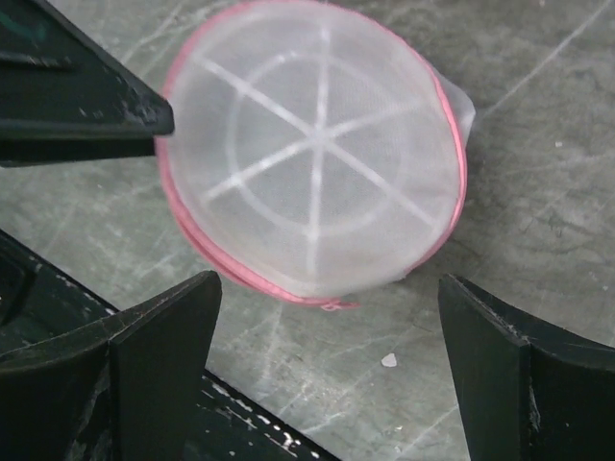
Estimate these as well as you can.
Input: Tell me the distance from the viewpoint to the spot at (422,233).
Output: 201 mm
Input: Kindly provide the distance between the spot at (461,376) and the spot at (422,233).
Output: 96 mm
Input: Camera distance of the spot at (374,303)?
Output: 284 mm
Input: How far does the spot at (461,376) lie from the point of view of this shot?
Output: 115 mm
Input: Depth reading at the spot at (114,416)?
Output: 85 mm
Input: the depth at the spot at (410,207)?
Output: 201 mm
